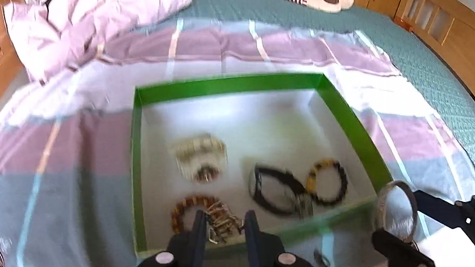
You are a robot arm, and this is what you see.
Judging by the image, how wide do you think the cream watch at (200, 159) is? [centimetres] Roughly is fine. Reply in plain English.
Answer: The width of the cream watch at (200, 159) is 6 cm.
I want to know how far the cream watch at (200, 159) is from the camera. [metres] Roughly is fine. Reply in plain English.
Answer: Along the camera's viewing axis, the cream watch at (200, 159) is 0.25 m out.
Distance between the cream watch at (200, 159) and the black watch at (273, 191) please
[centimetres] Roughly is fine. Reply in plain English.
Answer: The 3D distance between the cream watch at (200, 159) and the black watch at (273, 191) comes to 10 cm.
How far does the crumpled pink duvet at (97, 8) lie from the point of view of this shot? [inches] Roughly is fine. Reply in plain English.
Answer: The crumpled pink duvet at (97, 8) appears at a camera distance of 16 in.
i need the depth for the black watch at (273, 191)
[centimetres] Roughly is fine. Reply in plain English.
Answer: The black watch at (273, 191) has a depth from the camera of 27 cm.
